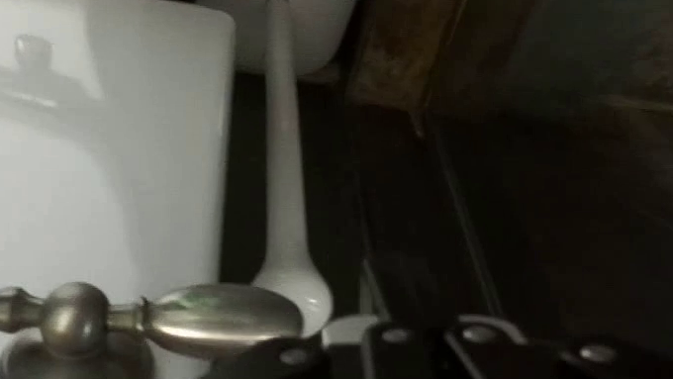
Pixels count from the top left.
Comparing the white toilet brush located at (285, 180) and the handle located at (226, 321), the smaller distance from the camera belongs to the handle.
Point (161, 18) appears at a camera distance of 0.411 metres.
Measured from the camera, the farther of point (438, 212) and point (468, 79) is point (468, 79).
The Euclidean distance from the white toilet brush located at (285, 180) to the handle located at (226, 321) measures 0.266 metres.
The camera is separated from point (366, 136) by 0.690 metres.
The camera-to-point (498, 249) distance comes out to 0.582 metres.
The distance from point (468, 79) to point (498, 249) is 0.206 metres.
